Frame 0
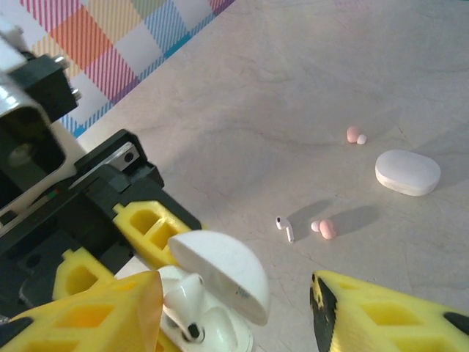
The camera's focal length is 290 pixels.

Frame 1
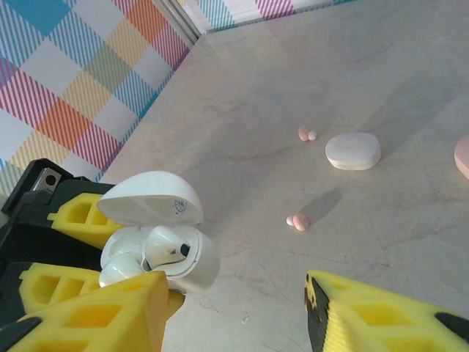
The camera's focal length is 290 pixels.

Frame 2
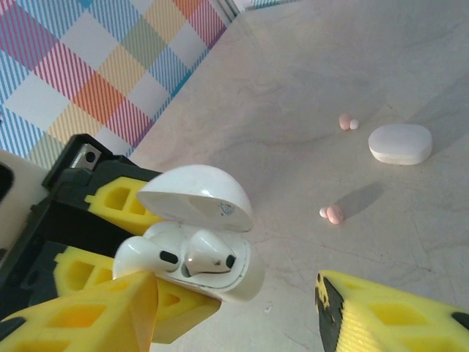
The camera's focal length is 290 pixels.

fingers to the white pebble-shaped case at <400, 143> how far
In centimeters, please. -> 27.9
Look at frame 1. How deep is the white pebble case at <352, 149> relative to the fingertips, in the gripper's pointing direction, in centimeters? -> 23.9
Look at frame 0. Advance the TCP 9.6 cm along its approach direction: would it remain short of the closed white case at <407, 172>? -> yes
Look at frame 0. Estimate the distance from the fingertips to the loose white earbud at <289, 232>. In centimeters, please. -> 24.4
